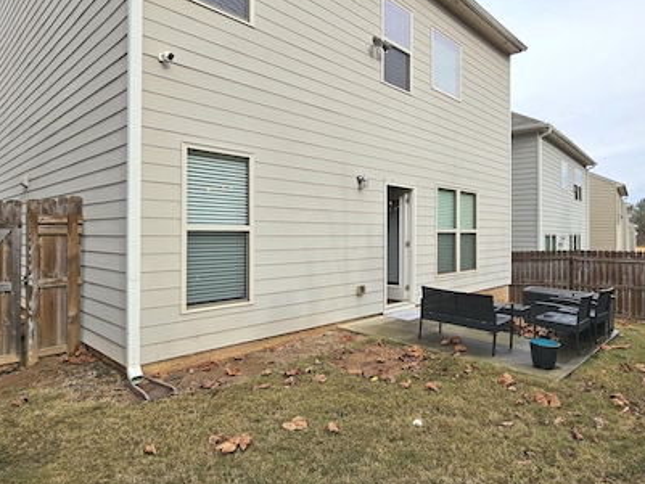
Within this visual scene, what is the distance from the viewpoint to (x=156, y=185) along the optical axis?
4811mm

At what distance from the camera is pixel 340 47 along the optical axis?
22.8 feet

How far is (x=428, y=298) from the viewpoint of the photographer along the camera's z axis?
622 cm

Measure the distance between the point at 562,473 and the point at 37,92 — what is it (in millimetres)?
9176

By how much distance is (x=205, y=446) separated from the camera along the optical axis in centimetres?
333

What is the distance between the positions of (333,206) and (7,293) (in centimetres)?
429

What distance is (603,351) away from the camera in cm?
588

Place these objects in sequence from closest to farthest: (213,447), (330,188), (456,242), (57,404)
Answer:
(213,447) → (57,404) → (330,188) → (456,242)

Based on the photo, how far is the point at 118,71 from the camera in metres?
4.86

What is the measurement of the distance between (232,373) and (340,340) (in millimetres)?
1897

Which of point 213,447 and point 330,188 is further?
point 330,188

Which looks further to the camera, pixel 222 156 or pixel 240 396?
pixel 222 156

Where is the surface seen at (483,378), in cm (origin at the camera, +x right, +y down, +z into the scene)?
(180, 152, 468)

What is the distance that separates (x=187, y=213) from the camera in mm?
5106

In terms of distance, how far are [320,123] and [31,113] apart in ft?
17.9

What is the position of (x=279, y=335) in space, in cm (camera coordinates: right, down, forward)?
(-59, 131, 613)

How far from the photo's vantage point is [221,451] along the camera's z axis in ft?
10.6

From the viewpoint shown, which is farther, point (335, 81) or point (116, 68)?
point (335, 81)

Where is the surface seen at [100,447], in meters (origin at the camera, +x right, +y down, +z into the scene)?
(-1.64, 1.53, 3.35)

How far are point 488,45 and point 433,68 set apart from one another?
305 cm

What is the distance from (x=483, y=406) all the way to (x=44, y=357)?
5.06 meters

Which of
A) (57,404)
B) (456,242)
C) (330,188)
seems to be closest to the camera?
(57,404)

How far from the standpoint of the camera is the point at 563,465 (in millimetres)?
2925
